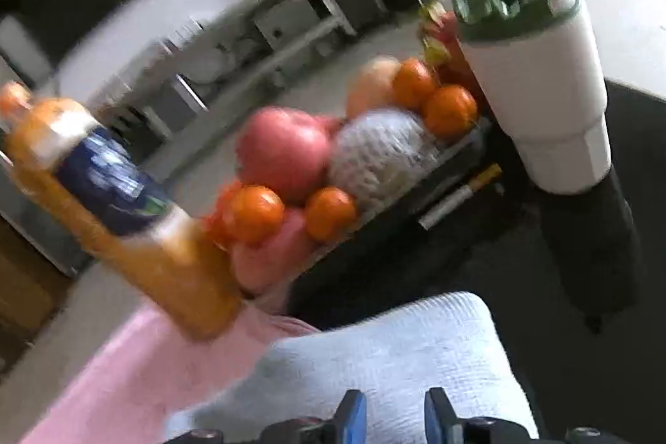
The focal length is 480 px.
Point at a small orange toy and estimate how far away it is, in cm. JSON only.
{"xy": [332, 211], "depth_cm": 33.8}
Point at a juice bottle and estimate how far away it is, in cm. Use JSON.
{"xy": [73, 168], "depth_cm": 28.8}
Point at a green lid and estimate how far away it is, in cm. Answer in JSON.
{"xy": [523, 0], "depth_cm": 22.5}
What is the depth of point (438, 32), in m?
0.362
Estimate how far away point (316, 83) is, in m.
1.910
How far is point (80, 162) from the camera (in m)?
0.292
